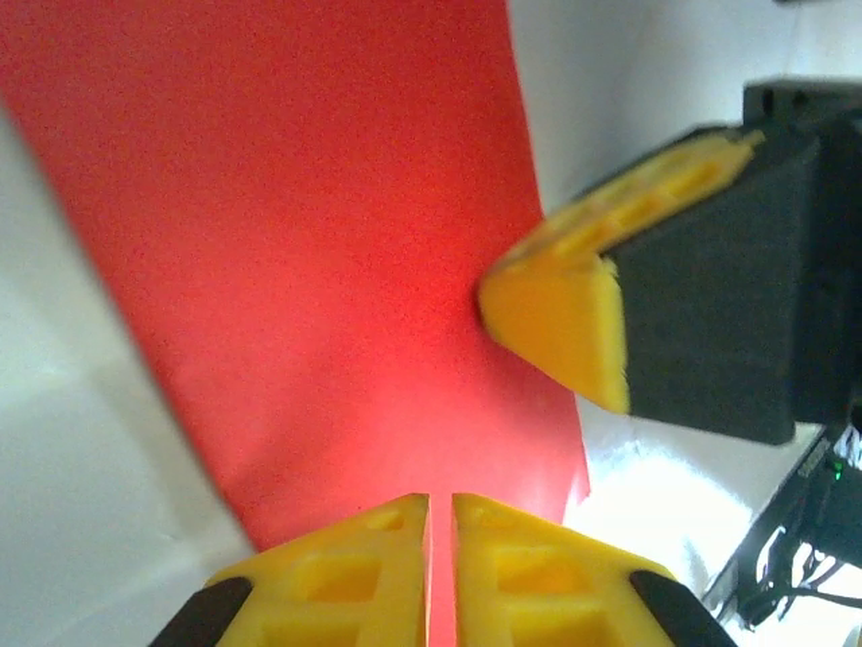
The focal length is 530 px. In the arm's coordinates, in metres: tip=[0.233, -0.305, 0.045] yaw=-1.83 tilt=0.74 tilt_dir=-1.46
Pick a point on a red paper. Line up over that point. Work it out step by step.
Red paper: pixel (310, 229)
Where the gripper would land: (351, 462)
Gap right in the image ≈ -0.008 m
Gap up in the image ≈ 0.051 m
Image right, in the arm's axes = (cos(yaw), sin(yaw)) = (cos(-1.83), sin(-1.83)) = (-0.256, -0.967)
Image up, in the arm's axes = (-sin(yaw), cos(yaw)) = (0.967, -0.256)
Move = gap right * image right + gap up * image up = -0.008 * (-0.256, -0.967) + 0.051 * (0.967, -0.256) = (0.051, -0.005) m
Goal = tip + move = (0.233, -0.305) + (0.051, -0.005) = (0.284, -0.310) m
Length of the move = sqrt(0.051^2 + (-0.005)^2) = 0.051 m
Lined up before the move (within 0.02 m)? 0.051 >= 0.02, so no
